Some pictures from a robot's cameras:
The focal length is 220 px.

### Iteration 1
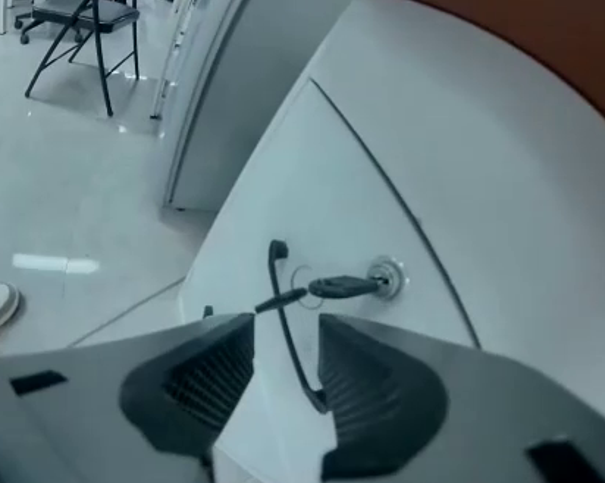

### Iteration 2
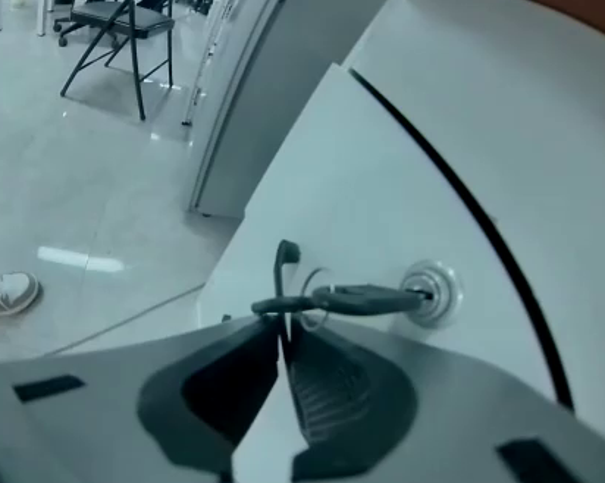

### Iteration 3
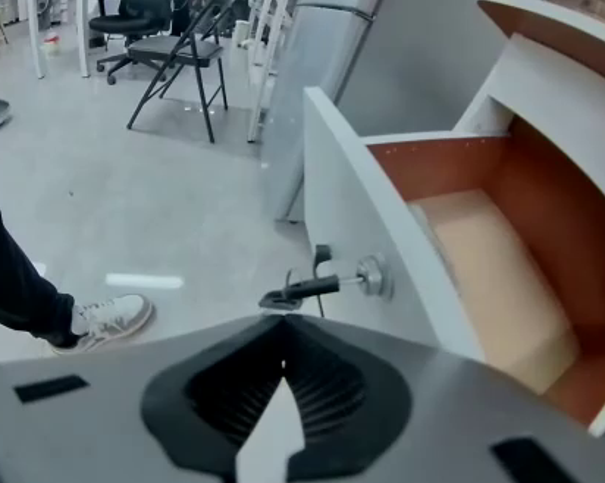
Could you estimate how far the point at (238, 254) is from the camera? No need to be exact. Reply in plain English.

Roughly 700 millimetres.

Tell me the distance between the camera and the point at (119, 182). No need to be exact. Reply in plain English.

The depth is 671 millimetres.

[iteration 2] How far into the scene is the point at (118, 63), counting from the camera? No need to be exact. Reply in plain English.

Its depth is about 828 millimetres.

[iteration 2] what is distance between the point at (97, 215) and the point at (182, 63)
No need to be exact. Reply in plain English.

I get 1441 millimetres.

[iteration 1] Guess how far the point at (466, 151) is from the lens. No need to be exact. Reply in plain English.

The point at (466, 151) sits about 67 millimetres away.

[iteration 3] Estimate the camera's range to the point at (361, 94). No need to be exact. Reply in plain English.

About 447 millimetres from the camera.

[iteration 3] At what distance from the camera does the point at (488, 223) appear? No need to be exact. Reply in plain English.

Roughly 257 millimetres.

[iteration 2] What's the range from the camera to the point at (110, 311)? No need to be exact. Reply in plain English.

Maybe 452 millimetres.

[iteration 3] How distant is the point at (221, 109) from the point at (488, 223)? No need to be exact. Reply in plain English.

roughly 1458 millimetres

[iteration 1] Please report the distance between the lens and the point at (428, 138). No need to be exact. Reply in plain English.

78 millimetres, roughly.

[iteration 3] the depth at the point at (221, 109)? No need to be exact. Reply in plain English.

Somewhere near 1189 millimetres.

